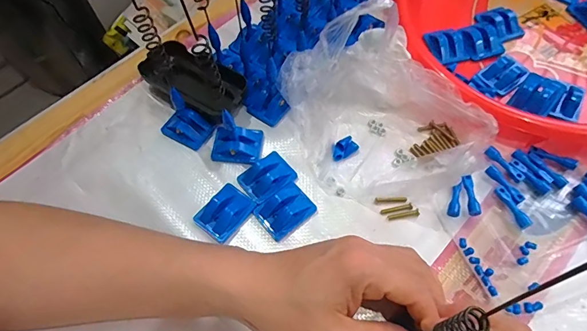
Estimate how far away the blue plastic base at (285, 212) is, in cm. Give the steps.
Endpoints: (264, 228), (306, 195)
True size: about 4.4 cm
Size in pixels = sqrt((306 - 264)^2 + (228 - 195)^2) = 53 px
Focal length: about 400 px
Distance from the camera = focal length * true size / size in pixels = 400 * 4.4 / 53 = 33.2 cm
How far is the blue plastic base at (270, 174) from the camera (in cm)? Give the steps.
Endpoints: (243, 190), (286, 162)
True size: about 4.4 cm
Size in pixels = sqrt((286 - 243)^2 + (190 - 162)^2) = 51 px
Distance from the camera = focal length * true size / size in pixels = 400 * 4.4 / 51 = 34.5 cm
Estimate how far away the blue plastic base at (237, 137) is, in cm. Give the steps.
Endpoints: (227, 111), (216, 161)
True size: about 4.5 cm
Size in pixels = sqrt((227 - 216)^2 + (161 - 111)^2) = 51 px
Distance from the camera = focal length * true size / size in pixels = 400 * 4.5 / 51 = 35.3 cm
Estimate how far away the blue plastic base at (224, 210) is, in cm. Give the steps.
Endpoints: (243, 193), (207, 233)
True size: about 4.5 cm
Size in pixels = sqrt((243 - 207)^2 + (233 - 193)^2) = 54 px
Distance from the camera = focal length * true size / size in pixels = 400 * 4.5 / 54 = 33.3 cm
